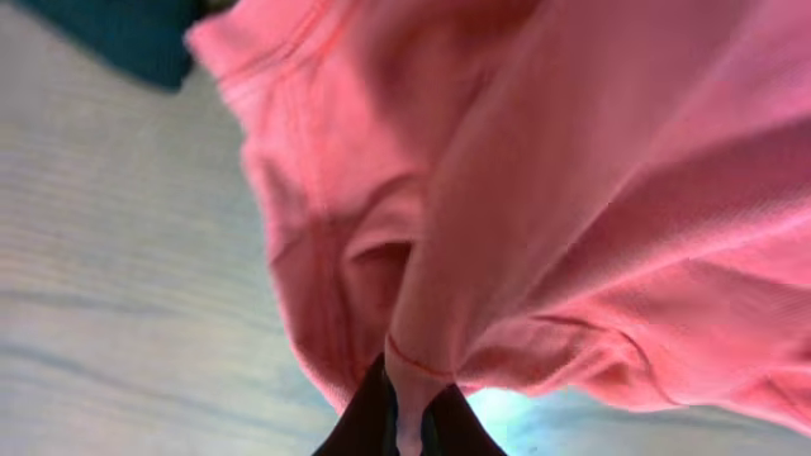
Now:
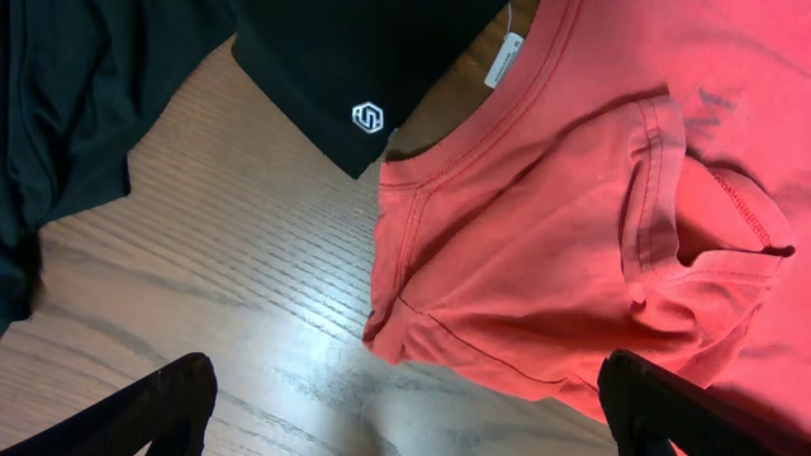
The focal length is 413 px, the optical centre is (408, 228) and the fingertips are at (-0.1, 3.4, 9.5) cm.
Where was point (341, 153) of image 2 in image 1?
[136, 54]
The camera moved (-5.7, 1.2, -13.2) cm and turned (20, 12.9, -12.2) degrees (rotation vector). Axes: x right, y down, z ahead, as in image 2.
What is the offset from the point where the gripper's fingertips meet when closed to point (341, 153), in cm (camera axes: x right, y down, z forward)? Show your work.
Same point in image 1: (136, 54)
Lens distortion: small
Without the rotation = (136, 54) rotated by (-20, -12.9, 12.2) degrees = (55, 126)
Disparity in x = 55 − 341 = -286 px
Pixels from centre = 55 − 408 = -353 px
Depth = (focal length × move right − pixels from centre × move ahead) ÷ disparity = (413 × (-5.7) − (-353) × (-13.2)) ÷ (-286) = (-2354.1 − 4659.6) ÷ (-286) = -7013.7 ÷ (-286) = 24.5 cm
Right of the camera = (x − centre x) × depth ÷ focal length = (341 − 408) × 24.5 ÷ 413 = -4.0 cm
Down from the camera = (y − centre y) × depth ÷ focal length = (153 − 228) × 24.5 ÷ 413 = -4.4 cm
Offset = (right, down, depth) − fingertips = (-4.0, -4.4, 24.5) − (-0.1, 3.4, 9.5) = (-3.9, -7.8, 15.0) cm
Between the fingers? no
